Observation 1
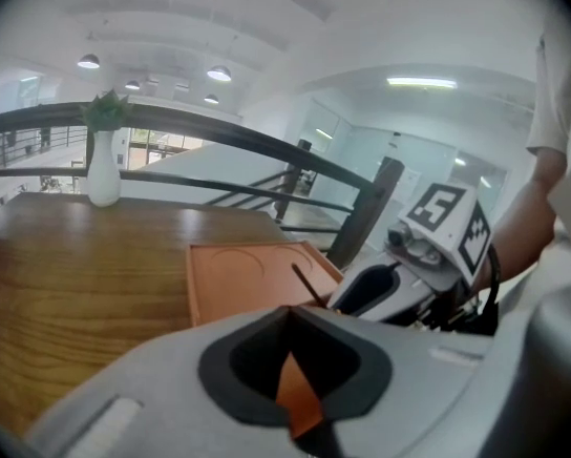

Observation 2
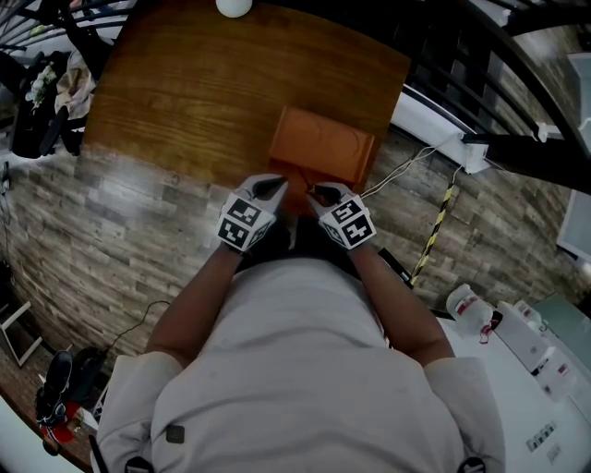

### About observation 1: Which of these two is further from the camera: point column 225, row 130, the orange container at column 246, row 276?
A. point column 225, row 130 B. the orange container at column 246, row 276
A

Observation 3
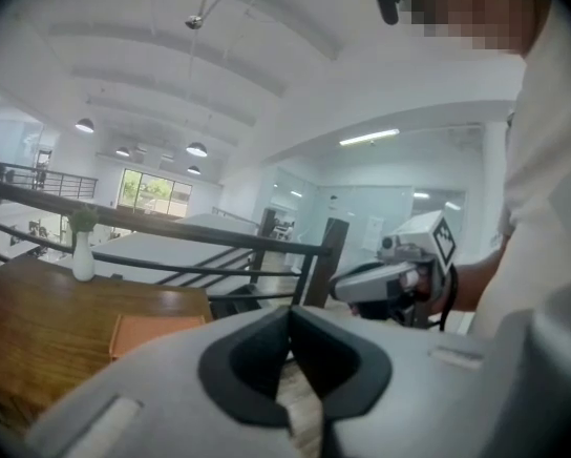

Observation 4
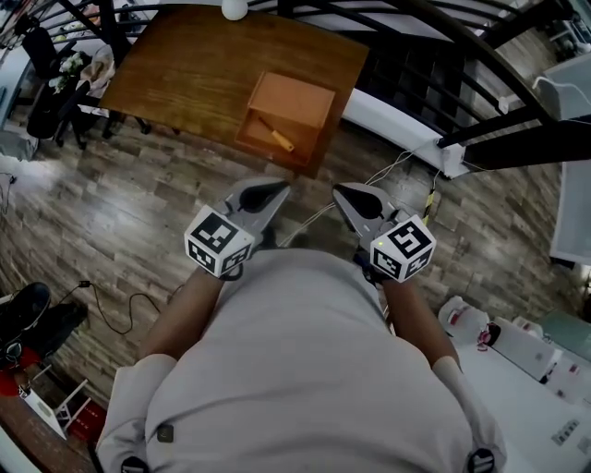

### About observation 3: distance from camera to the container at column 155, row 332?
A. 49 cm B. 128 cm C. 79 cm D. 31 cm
D

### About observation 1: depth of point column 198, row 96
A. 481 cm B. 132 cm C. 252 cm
A

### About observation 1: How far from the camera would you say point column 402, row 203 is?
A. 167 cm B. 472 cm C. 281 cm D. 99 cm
C

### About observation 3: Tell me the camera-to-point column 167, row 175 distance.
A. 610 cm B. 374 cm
A

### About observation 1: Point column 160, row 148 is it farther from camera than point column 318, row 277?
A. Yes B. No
A

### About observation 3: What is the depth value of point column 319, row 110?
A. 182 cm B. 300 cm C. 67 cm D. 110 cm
A

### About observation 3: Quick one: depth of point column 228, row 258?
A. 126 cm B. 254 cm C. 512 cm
B

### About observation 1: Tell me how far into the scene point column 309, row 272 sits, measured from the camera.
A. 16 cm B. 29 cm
B

